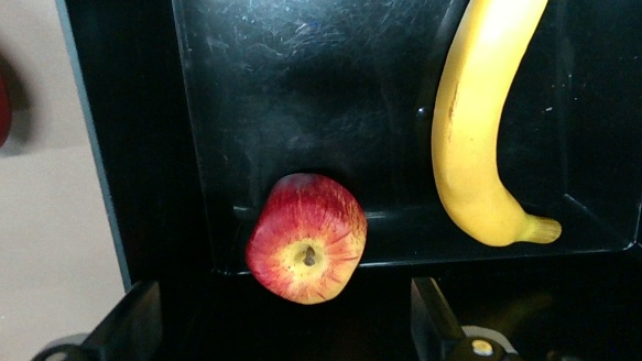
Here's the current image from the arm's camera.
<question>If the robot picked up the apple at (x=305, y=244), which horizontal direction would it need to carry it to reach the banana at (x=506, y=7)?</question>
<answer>Right.</answer>
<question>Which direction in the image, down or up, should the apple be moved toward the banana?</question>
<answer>Up.</answer>
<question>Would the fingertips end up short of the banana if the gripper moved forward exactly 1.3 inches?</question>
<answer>Yep.</answer>
